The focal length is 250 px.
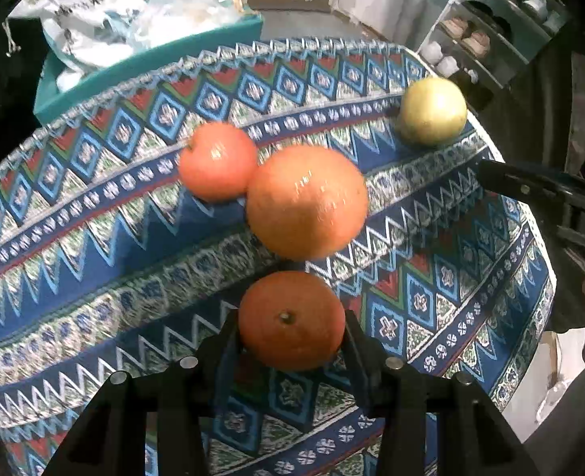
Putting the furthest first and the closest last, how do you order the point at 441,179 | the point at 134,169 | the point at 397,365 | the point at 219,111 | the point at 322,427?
the point at 441,179
the point at 219,111
the point at 134,169
the point at 322,427
the point at 397,365

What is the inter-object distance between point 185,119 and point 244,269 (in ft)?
0.40

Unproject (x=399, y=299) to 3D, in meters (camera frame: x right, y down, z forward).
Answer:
(0.074, 0.041, 0.154)

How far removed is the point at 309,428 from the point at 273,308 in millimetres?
85

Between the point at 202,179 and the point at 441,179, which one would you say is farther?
the point at 441,179

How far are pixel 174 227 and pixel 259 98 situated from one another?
125 mm

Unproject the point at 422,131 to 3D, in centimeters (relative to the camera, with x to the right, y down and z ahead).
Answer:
(11.3, -9.4, 17.9)

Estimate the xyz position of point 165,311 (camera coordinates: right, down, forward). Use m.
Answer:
(-0.072, 0.041, 0.123)

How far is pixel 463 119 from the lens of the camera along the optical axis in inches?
6.45

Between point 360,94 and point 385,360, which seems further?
point 360,94

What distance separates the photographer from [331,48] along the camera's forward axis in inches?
8.29

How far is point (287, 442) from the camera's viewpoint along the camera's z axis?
0.10 metres

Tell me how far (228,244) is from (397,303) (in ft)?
0.39

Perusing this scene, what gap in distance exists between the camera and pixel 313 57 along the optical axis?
0.663 ft

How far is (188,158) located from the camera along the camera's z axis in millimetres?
119

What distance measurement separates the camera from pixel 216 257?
14.1 centimetres

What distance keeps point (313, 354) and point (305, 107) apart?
188 mm

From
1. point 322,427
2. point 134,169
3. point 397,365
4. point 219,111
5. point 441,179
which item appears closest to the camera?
point 397,365

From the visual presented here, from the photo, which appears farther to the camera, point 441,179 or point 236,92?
point 441,179

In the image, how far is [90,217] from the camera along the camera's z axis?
0.410ft

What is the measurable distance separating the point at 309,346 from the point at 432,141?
198 mm

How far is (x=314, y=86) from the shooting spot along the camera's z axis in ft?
0.65

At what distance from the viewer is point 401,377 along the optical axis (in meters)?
0.07
